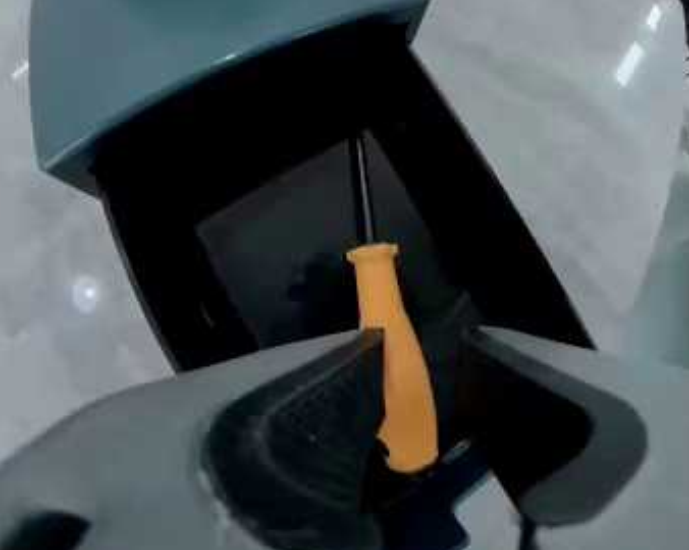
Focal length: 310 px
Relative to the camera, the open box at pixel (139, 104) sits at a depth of 3.3 inches.
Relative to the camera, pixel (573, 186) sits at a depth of 6.5 inches.
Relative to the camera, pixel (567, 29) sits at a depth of 6.7 inches.
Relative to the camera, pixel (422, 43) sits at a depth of 6.4 inches.
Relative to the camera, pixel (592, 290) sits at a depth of 6.5 inches.
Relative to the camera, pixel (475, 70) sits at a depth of 6.5 inches.
